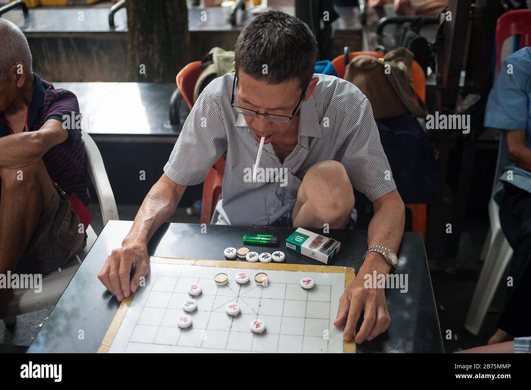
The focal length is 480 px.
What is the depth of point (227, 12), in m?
3.926
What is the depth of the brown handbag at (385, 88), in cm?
199.3
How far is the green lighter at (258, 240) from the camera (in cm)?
120.3
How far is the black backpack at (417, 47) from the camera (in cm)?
240.8
